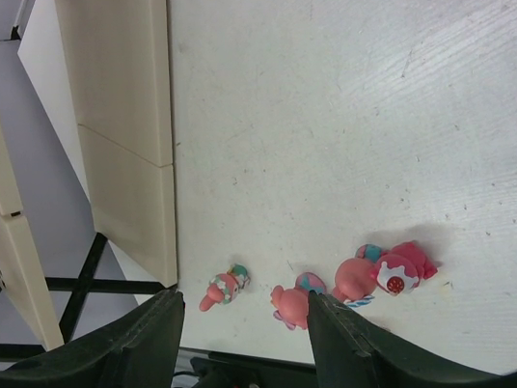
depth from camera, the pink rounded toy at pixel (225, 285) vs the pink figurine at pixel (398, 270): farther
Horizontally, the beige board at pixel (4, 240) falls on this side of the gripper in the photo: left
To line the pink figurine up with the gripper, the robot's other arm would have to move it in this image to the left.
